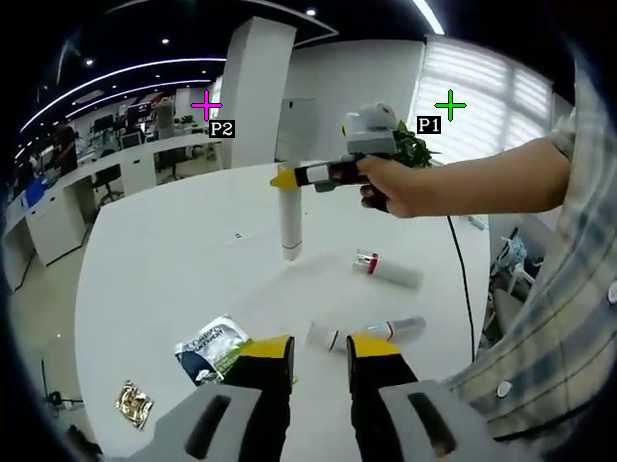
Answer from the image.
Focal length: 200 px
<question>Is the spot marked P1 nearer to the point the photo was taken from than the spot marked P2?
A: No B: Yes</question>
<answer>B: Yes</answer>
